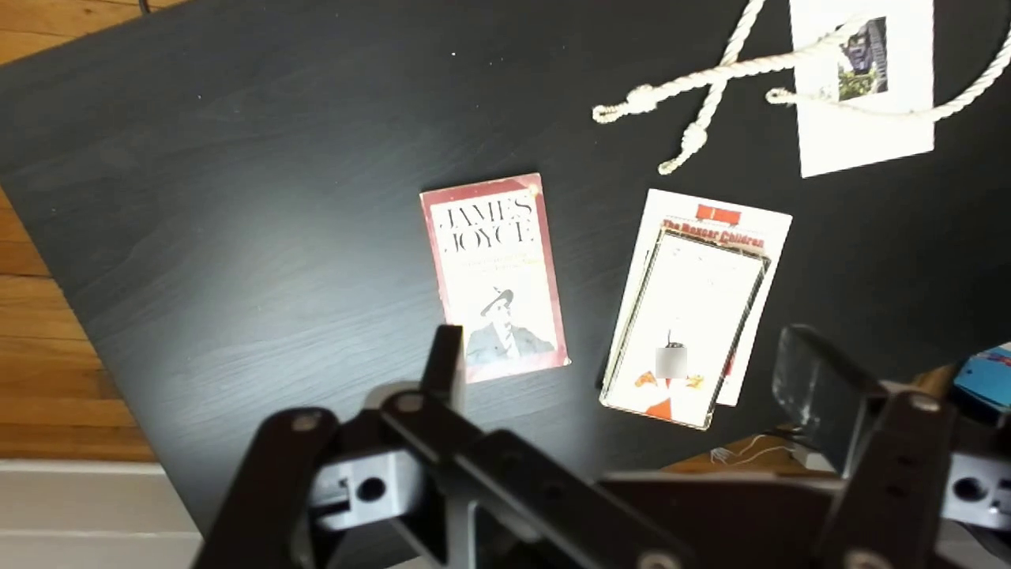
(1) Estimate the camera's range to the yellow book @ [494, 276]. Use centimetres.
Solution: About 53.6 centimetres
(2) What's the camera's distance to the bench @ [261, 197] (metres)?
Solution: About 0.503 metres
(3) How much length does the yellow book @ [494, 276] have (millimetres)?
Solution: About 186 millimetres
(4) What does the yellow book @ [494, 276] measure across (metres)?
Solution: About 0.109 metres
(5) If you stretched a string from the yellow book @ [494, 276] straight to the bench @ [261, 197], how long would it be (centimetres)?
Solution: About 21.5 centimetres
